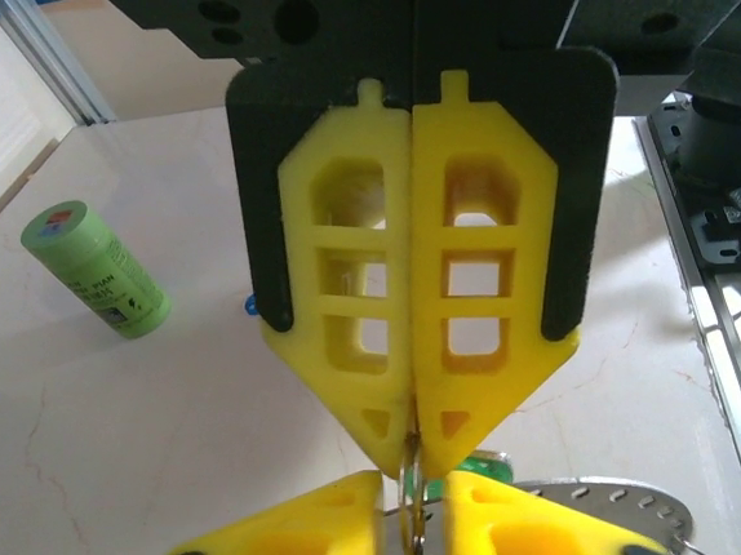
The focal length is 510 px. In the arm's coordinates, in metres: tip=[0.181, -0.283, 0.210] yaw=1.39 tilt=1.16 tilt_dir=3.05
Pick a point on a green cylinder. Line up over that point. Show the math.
Green cylinder: pixel (66, 238)
Where the gripper would land: (413, 498)
Offset right in the picture ≈ -0.254 m
Offset up in the picture ≈ 0.224 m
Picture right, in the arm's axes = (cos(yaw), sin(yaw)) = (cos(1.39), sin(1.39)) = (0.180, 0.984)
Picture up, in the arm's axes = (-sin(yaw), cos(yaw)) = (-0.984, 0.180)
Move = offset right × picture right + offset up × picture up = -0.254 × (0.180, 0.984) + 0.224 × (-0.984, 0.180) = (-0.266, -0.210) m
Target = tip + move = (0.181, -0.283) + (-0.266, -0.210) = (-0.085, -0.493) m
Distance to move = √((-0.266)² + (-0.210)²) = 0.339 m
Lined up before moving (within 0.02 m)? 0.339 ≥ 0.02, so no
